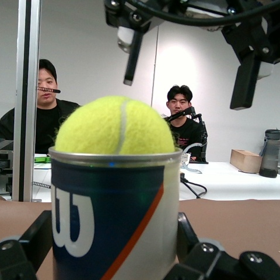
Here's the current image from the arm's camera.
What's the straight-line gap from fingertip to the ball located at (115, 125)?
9.3 cm
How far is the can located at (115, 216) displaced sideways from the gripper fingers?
0.5 cm to the right
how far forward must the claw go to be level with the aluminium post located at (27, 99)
33.4 cm
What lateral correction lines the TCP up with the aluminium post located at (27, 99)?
20.9 cm to the left
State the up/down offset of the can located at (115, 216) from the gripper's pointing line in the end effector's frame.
3.6 cm up
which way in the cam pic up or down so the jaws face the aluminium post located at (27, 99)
up
